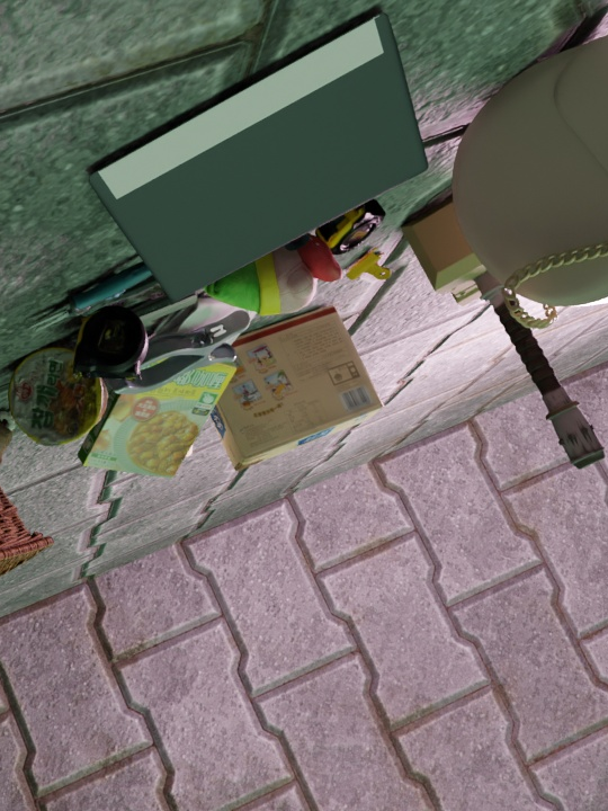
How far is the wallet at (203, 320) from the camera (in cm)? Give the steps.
Opposite edges: (151, 340), (256, 314)
Physical size parallel to the image plane ≈ 11.9 cm
Size in the image = √((256 - 151)² + (340 - 314)²) = 108 px
Focal length ≈ 1030 px
Distance = focal length × physical size / size in the image = 1030 × 11.9 / 108 = 113.5 cm
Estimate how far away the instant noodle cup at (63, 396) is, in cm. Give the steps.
Opposite edges: (56, 346), (56, 445)
Physical size parallel to the image plane ≈ 10.4 cm
Size in the image = 445 - 346 = 99 px
Distance = focal length × physical size / size in the image = 1030 × 10.4 / 99 = 108.2 cm
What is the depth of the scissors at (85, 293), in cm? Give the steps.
Opposite edges: (29, 325), (151, 271)
Physical size parallel to the image plane ≈ 12.2 cm
Size in the image = √((151 - 29)² + (325 - 271)²) = 133 px
Distance = focal length × physical size / size in the image = 1030 × 12.2 / 133 = 94.5 cm
